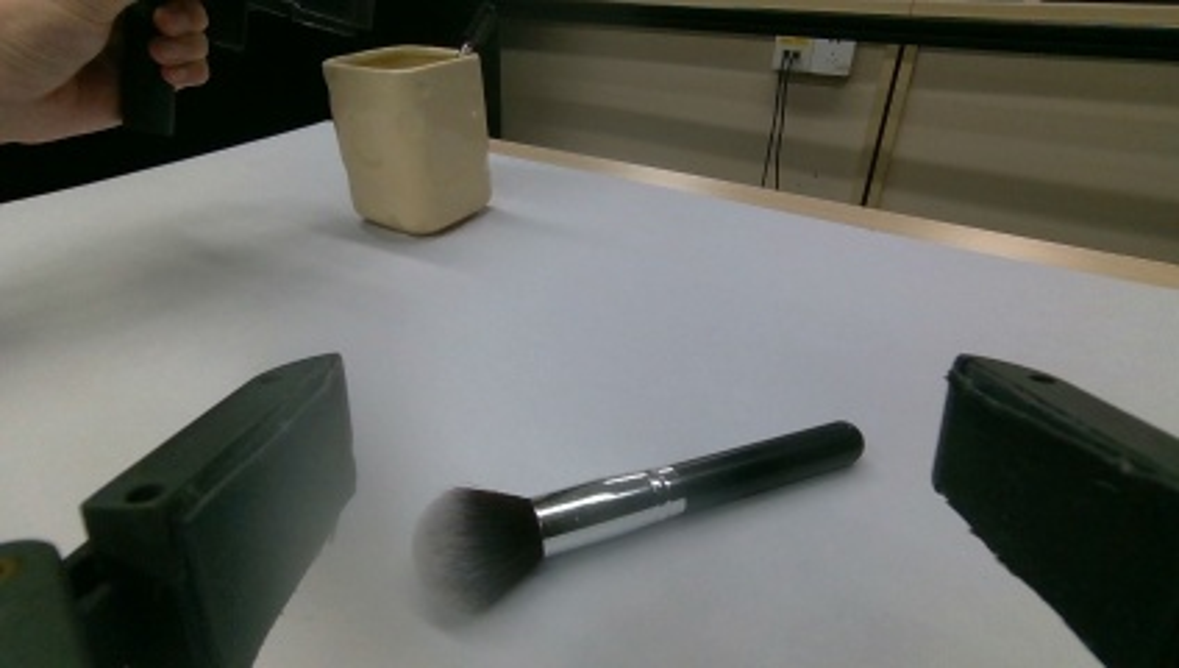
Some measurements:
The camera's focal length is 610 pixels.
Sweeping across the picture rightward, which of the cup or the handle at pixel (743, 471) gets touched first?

the cup

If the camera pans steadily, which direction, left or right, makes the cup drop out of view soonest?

right

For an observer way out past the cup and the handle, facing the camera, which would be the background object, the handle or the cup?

the handle

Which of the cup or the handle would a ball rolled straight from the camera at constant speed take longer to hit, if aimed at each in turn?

the cup

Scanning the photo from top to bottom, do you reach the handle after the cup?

yes

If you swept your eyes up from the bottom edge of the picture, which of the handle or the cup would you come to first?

the handle

